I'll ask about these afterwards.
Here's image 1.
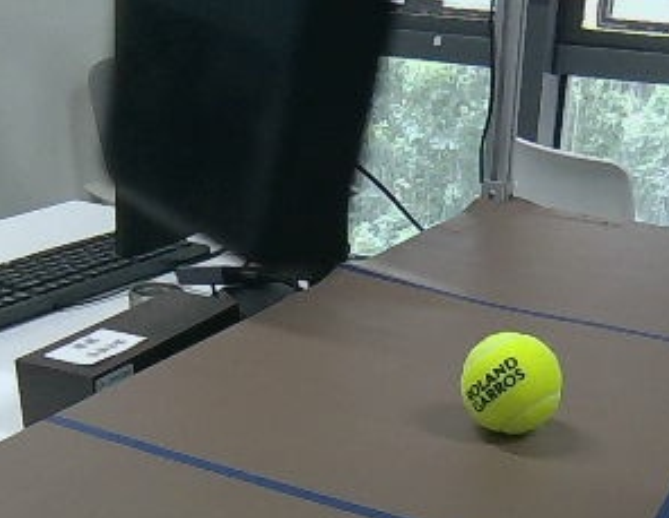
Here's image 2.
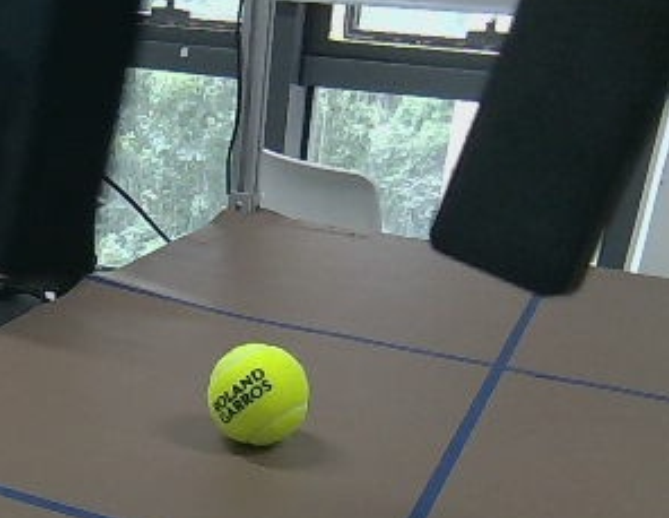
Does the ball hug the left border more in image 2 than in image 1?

yes

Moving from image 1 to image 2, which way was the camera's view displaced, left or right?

right

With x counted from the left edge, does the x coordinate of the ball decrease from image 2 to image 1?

no

